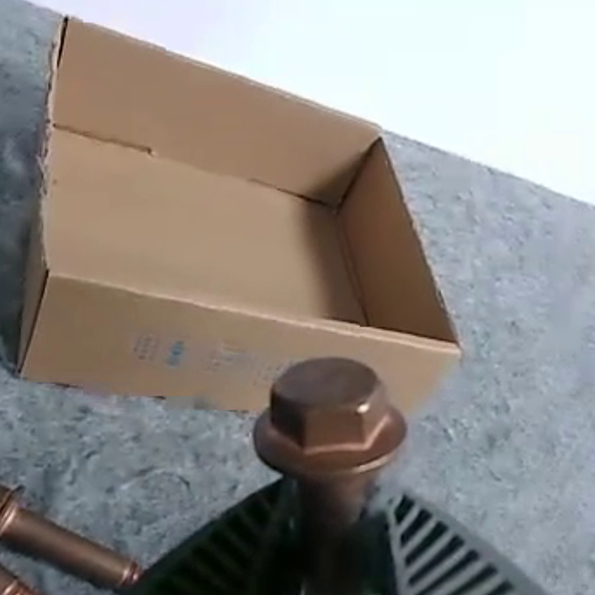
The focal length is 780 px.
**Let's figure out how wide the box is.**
0.158 m

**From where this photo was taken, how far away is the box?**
0.263 m

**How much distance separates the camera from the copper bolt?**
0.098 m

